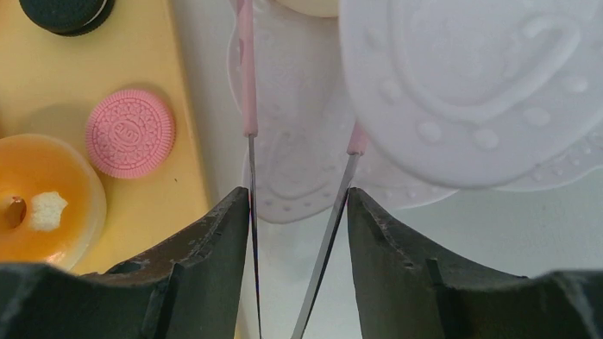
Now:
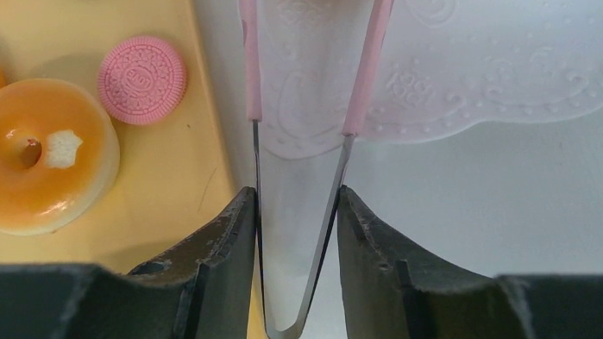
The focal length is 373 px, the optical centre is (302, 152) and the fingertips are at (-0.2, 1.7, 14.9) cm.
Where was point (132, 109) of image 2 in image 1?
[119, 164]
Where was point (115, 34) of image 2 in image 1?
[104, 86]
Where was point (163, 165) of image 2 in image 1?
[150, 219]
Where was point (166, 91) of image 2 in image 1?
[153, 146]
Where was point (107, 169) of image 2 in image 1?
[93, 228]
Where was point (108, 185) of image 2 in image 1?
[94, 241]
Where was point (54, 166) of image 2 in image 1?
[39, 228]
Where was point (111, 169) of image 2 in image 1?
[97, 226]
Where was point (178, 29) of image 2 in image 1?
[167, 82]
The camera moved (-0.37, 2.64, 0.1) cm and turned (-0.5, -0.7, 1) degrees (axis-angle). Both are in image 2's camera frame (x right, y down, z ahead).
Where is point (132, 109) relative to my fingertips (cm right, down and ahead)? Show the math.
Same point in image 1: (119, 164)
Lens distortion: small
With the camera's turn undone = (119, 164) rotated by (0.5, 0.7, -1) degrees = (125, 164)
Parallax in y = 164 − 109 = 55 px
Pixels from centre = 164 − 152 = 12 px
Depth = (focal length × move down − pixels from centre × move ahead) ÷ parallax = (373 × 2.64 − 12 × 0.1) ÷ 55 = (984.72 − 1.2) ÷ 55 = 983.52 ÷ 55 = 17.9 cm
Right of the camera = (x − centre x) × depth ÷ focal length = (132 − 302) × 17.9 ÷ 373 = -8.2 cm
Down from the camera = (y − centre y) × depth ÷ focal length = (109 − 152) × 17.9 ÷ 373 = -2.1 cm
From the fingertips = (right, down, depth) − fingertips = (-8.2, -2.1, 17.9) − (-0.2, 1.7, 14.9) = (-8.0, -3.8, 3.0) cm
Between the fingers? no
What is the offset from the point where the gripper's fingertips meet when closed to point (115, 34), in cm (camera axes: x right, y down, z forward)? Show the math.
Same point in image 1: (104, 86)
Lens distortion: small
With the camera's turn undone = (104, 86) rotated by (0.5, 0.7, -1) degrees = (108, 86)
Parallax in y = 86 − 34 = 52 px
Pixels from centre = 86 − 152 = -66 px
Depth = (focal length × move down − pixels from centre × move ahead) ÷ parallax = (373 × 2.64 − (-66) × 0.1) ÷ 52 = (984.72 − (-6.6)) ÷ 52 = 991.32 ÷ 52 = 19.1 cm
Right of the camera = (x − centre x) × depth ÷ focal length = (115 − 302) × 19.1 ÷ 373 = -9.6 cm
Down from the camera = (y − centre y) × depth ÷ focal length = (34 − 152) × 19.1 ÷ 373 = -6.0 cm
From the fingertips = (right, down, depth) − fingertips = (-9.6, -6.0, 19.1) − (-0.2, 1.7, 14.9) = (-9.4, -7.7, 4.2) cm
Between the fingers? no
